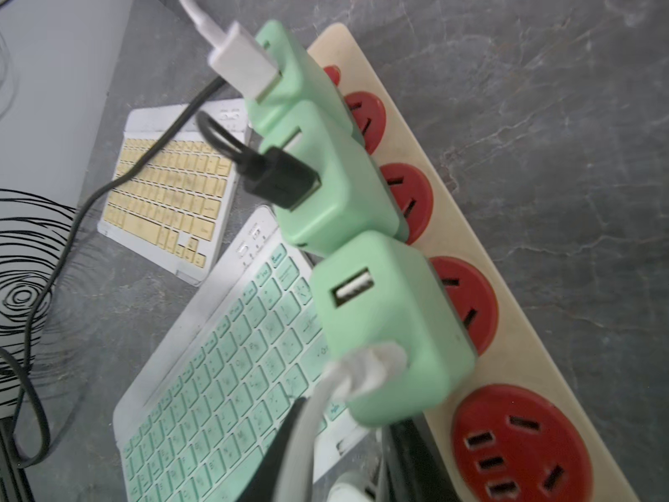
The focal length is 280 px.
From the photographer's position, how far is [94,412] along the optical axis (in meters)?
0.302

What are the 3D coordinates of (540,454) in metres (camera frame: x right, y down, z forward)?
(0.060, 0.055, 0.079)

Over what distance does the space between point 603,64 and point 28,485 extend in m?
0.648

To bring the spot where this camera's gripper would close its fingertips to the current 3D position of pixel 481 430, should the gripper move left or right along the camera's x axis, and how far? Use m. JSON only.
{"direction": "right", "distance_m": 0.042}

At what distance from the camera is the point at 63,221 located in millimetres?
484

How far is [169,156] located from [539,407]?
33.9 cm

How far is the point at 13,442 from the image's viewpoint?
419mm

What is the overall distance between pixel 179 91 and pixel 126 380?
282mm

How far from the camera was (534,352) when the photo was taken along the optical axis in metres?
0.084

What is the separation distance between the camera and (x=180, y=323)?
0.234 m

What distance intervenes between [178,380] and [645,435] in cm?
26.4

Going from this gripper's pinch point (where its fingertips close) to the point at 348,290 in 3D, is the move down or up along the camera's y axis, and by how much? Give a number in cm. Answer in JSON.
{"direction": "up", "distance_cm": 4.1}

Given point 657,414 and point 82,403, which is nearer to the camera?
point 657,414

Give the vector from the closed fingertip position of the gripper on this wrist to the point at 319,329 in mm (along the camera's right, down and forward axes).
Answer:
(-13, -9, 63)

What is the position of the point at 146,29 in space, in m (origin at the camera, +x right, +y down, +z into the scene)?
(-0.260, -0.287, 0.400)

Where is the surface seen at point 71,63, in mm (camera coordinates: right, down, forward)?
(-413, -276, 460)

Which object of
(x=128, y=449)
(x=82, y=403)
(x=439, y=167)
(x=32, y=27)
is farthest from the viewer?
(x=32, y=27)

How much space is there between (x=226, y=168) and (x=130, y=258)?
16.9cm

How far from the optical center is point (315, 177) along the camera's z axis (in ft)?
0.246

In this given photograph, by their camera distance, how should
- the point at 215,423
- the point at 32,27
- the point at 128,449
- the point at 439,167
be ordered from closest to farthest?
1. the point at 439,167
2. the point at 215,423
3. the point at 128,449
4. the point at 32,27

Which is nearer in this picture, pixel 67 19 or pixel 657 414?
pixel 657 414

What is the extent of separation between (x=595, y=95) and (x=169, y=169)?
1.071 feet

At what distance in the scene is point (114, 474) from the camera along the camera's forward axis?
0.853ft

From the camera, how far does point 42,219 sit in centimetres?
46.5

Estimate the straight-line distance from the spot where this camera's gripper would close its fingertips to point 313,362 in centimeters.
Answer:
6.4

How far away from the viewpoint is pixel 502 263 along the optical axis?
0.118m

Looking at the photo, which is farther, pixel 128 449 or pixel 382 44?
pixel 128 449
